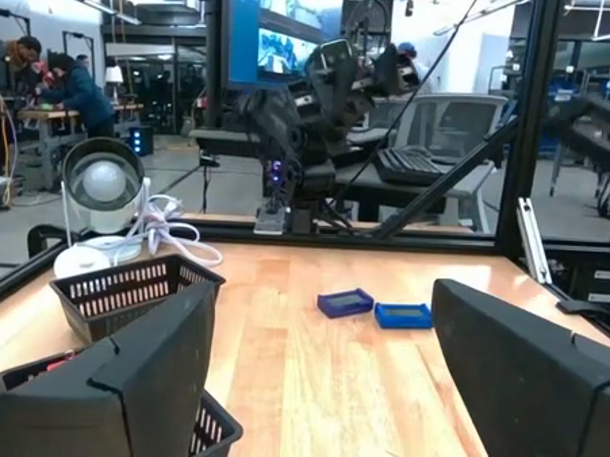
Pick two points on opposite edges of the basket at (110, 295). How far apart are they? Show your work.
Real size ≈ 16.3 cm
Opposite edges: (65, 313), (221, 277)
Apparent size = √((221 - 65)² + (313 - 277)²) = 160 px
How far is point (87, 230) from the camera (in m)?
0.69
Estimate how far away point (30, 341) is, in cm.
45.1
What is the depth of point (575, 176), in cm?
513.8
